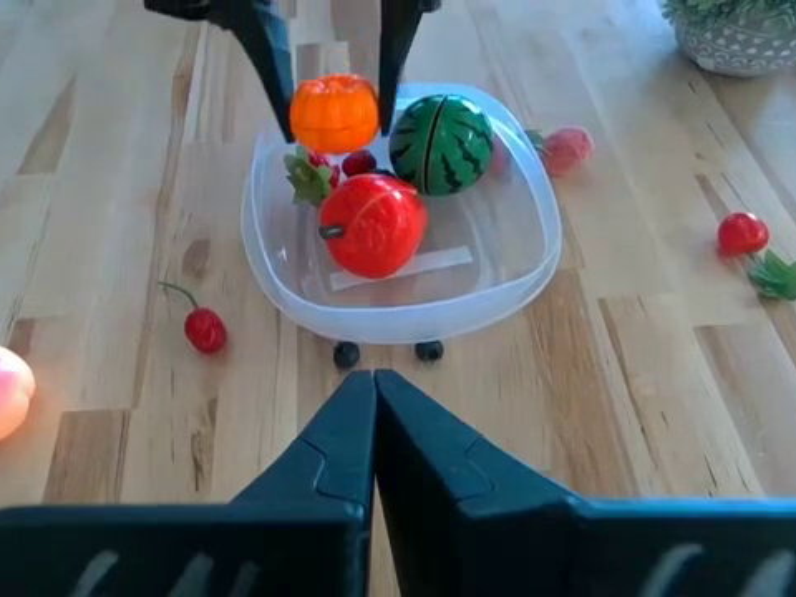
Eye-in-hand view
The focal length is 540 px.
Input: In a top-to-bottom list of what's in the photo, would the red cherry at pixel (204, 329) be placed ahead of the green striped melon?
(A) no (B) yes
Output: (A)
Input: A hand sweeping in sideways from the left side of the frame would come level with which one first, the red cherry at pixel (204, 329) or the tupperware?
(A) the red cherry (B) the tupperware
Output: (A)
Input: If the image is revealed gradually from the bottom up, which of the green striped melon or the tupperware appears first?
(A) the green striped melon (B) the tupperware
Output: (B)
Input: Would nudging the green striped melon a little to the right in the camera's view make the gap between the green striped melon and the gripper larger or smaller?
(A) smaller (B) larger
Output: (B)
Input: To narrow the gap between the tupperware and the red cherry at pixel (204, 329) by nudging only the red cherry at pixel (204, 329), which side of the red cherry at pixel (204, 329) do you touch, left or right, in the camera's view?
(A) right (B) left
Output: (B)
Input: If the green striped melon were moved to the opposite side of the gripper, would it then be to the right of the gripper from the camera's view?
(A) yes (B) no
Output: (B)
